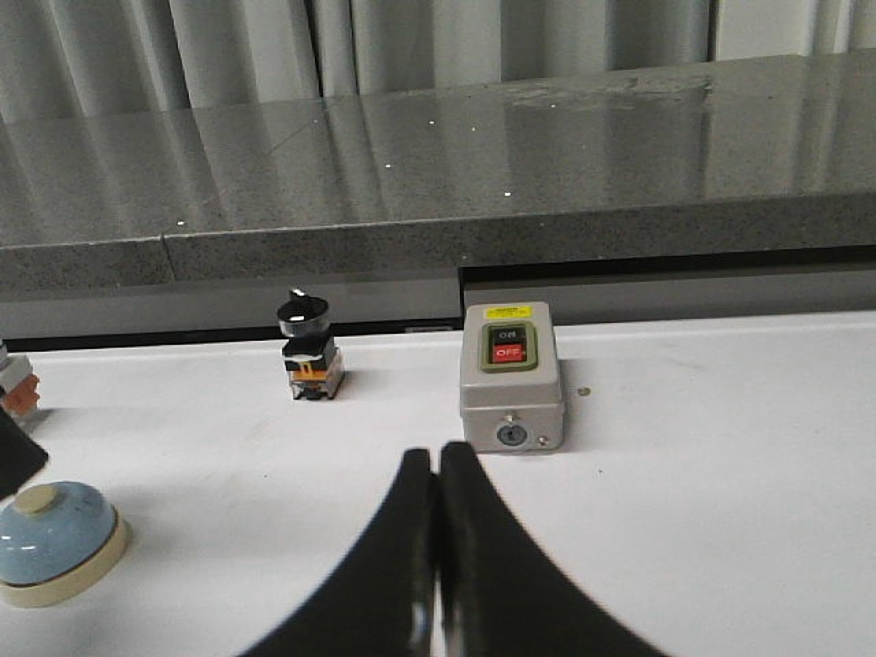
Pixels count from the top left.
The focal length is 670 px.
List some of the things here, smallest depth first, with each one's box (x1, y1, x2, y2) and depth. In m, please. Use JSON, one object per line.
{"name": "blue round button", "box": [0, 482, 116, 584], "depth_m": 0.332}
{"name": "gray switch box", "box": [460, 302, 565, 452], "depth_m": 0.375}

